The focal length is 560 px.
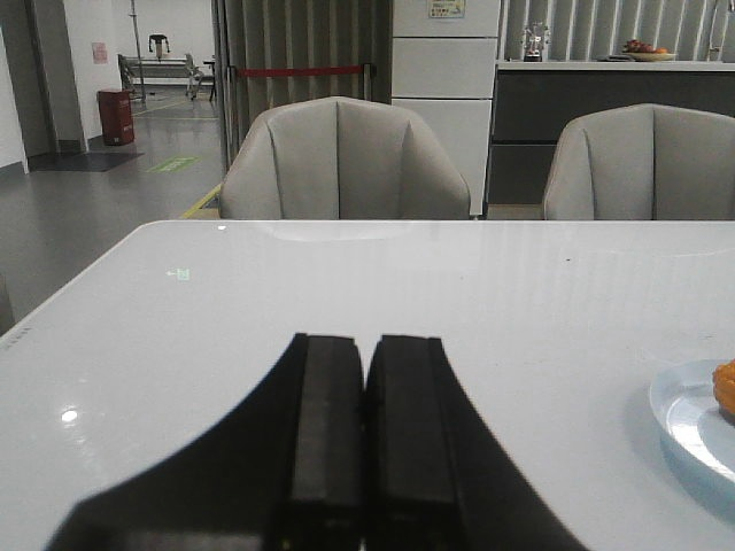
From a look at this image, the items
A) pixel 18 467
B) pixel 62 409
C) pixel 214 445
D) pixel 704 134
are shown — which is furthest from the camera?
pixel 704 134

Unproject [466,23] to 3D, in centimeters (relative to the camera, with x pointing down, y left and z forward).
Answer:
(-116.0, -50.4, 290.1)

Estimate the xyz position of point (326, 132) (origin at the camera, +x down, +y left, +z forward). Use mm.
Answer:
(-241, 86, 1158)

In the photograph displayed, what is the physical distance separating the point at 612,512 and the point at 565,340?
213mm

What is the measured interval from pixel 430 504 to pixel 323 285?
0.596 m

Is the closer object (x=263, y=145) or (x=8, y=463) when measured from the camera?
(x=8, y=463)

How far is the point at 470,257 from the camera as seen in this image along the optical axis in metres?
0.752

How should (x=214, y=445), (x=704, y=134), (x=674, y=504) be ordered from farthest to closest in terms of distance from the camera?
(x=704, y=134), (x=674, y=504), (x=214, y=445)

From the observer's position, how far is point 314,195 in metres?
1.149

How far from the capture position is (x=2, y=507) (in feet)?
1.133

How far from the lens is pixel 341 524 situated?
0.230 ft

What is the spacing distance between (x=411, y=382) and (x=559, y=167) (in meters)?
1.011

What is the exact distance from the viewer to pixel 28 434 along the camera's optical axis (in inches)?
16.20

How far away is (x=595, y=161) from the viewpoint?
105.9cm

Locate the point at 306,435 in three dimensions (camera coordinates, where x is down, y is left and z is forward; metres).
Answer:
(0.027, 0.009, 0.083)

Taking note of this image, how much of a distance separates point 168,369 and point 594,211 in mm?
841

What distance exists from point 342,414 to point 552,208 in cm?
96.1

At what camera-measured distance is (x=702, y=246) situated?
791mm

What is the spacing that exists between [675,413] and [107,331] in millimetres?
511

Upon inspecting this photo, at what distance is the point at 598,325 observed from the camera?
570 mm

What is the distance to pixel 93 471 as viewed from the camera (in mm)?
376

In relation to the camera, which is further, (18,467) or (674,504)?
(18,467)

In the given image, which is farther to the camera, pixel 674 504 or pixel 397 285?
pixel 397 285
